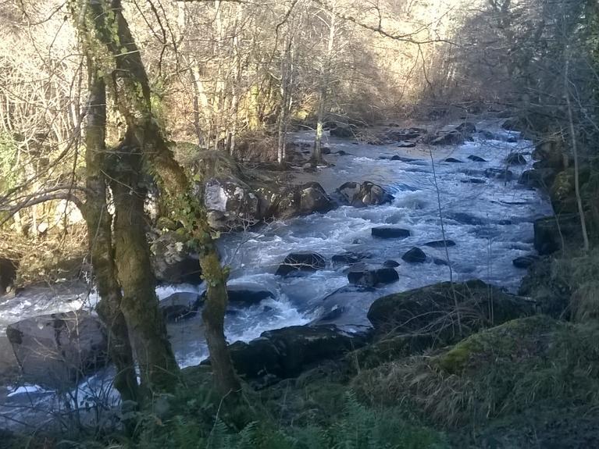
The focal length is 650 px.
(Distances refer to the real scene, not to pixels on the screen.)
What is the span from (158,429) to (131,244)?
190 centimetres

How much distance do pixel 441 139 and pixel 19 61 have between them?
1494 centimetres

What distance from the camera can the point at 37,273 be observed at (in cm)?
1574

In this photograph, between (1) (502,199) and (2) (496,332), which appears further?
(1) (502,199)

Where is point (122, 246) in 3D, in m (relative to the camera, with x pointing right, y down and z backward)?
(-1.70, 0.21, -6.30)

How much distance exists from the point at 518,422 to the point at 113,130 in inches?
205

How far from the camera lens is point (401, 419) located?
6431mm

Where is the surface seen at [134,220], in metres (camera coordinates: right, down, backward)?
(-1.59, -0.04, -6.34)

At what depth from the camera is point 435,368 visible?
7.83 m

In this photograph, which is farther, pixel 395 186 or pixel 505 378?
pixel 395 186

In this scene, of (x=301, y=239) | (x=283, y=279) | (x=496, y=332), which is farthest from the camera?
(x=301, y=239)

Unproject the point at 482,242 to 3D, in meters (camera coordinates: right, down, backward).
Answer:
(5.01, 0.49, -17.60)

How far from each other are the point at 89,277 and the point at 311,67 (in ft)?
64.1

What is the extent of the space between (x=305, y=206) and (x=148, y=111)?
15.4 m

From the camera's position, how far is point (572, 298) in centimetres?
1118

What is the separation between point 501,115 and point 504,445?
35.8 feet

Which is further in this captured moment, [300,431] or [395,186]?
[395,186]

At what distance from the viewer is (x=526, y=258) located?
51.7 feet

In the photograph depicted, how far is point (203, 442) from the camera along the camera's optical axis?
4.47 m

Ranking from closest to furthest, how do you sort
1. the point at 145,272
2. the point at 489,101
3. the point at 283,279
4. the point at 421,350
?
the point at 145,272 < the point at 421,350 < the point at 489,101 < the point at 283,279

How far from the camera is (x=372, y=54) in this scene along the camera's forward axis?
25455mm

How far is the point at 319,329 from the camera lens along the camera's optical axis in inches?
443

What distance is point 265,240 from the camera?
18863 millimetres
